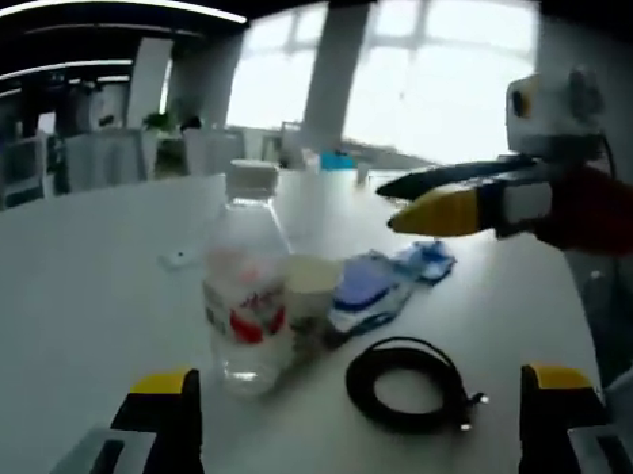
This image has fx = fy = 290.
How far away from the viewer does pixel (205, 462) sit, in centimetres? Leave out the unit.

14.3

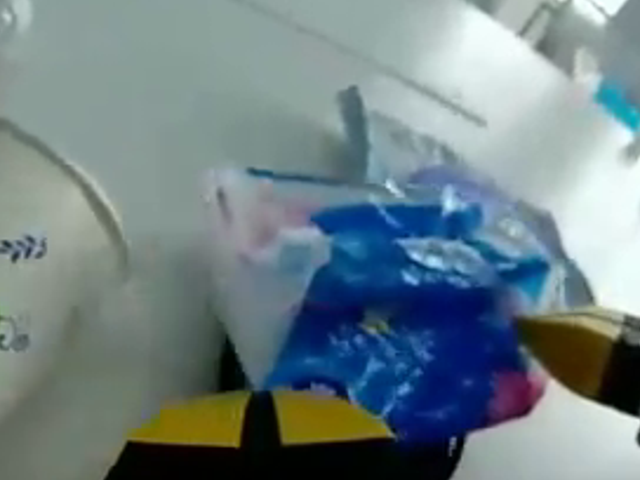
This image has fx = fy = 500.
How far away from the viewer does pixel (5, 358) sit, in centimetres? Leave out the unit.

9.3

